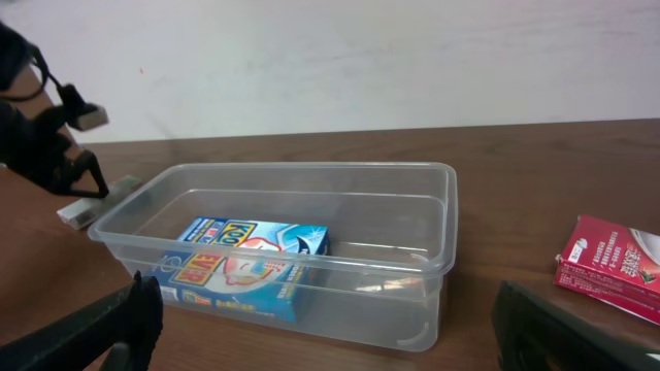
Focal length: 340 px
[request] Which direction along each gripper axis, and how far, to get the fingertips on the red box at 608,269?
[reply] 8.2 inches right / 3.5 inches down / 5.0 inches forward
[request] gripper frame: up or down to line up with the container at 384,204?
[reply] Down
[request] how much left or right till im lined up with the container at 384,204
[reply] 2.2 inches right
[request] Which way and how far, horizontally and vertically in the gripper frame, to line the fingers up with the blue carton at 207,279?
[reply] 4.2 inches left / 5.0 inches down
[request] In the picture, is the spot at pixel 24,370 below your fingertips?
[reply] Yes
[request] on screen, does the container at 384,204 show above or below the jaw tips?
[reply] Above
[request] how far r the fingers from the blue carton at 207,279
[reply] Approx. 9.0 inches
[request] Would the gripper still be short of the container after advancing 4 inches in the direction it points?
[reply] Yes
